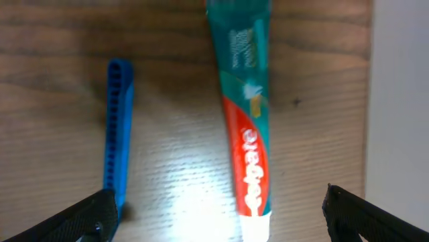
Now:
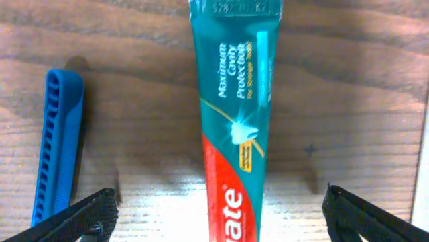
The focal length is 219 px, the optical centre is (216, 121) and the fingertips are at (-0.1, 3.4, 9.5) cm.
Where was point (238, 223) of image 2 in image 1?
[255, 152]
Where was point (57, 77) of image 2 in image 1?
[119, 64]
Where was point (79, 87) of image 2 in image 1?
[131, 71]
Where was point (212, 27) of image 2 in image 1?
[224, 19]
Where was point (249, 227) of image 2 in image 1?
[262, 154]
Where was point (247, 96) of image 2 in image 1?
[252, 65]
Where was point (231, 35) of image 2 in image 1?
[238, 24]
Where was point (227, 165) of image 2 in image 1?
[243, 113]
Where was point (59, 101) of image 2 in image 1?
[122, 82]
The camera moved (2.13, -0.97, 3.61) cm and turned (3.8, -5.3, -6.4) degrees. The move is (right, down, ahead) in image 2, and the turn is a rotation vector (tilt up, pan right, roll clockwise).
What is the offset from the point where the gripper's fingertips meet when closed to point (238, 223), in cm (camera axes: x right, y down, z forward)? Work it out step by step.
Match in image 1: (255, 152)
Lens distortion: small
Without the rotation = (255, 152) rotated by (-3.8, 5.3, 6.4) degrees = (272, 173)
Disparity in y = 173 - 223 = -50 px
Pixels from centre = 173 - 121 = 52 px
Depth = (focal length · move down - pixels from centre · move ahead) / disparity = (219 · (-0.97) - 52 · 3.61) / (-50) = (-212.43 - 187.72) / (-50) = -400.15 / (-50) = 8.0 cm
Right of the camera = (x - centre x) · depth / focal length = (238 - 216) · 8.0 / 219 = 0.8 cm
Down from the camera = (y - centre y) · depth / focal length = (223 - 121) · 8.0 / 219 = 3.7 cm
Offset = (right, down, depth) - fingertips = (0.8, 3.7, 8.0) - (-0.1, 3.4, 9.5) = (0.9, 0.3, -1.5) cm
Would the fingertips close on that exact spot? yes
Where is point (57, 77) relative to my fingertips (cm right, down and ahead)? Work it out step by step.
Match in image 1: (119, 64)
Lens distortion: small
Without the rotation = (119, 64) rotated by (-3.8, 5.3, 6.4) degrees = (149, 72)
Disparity in x = 149 - 57 = 92 px
Pixels from centre = 149 - 216 = -67 px
Depth = (focal length · move right - pixels from centre · move ahead) / disparity = (219 · 2.13 - (-67) · 3.61) / 92 = (466.47 - (-241.87)) / 92 = 708.34 / 92 = 7.7 cm
Right of the camera = (x - centre x) · depth / focal length = (57 - 216) · 7.7 / 219 = -5.6 cm
Down from the camera = (y - centre y) · depth / focal length = (77 - 121) · 7.7 / 219 = -1.5 cm
Offset = (right, down, depth) - fingertips = (-5.6, -1.5, 7.7) - (-0.1, 3.4, 9.5) = (-5.5, -4.9, -1.8) cm
Would the fingertips close on that exact spot? no
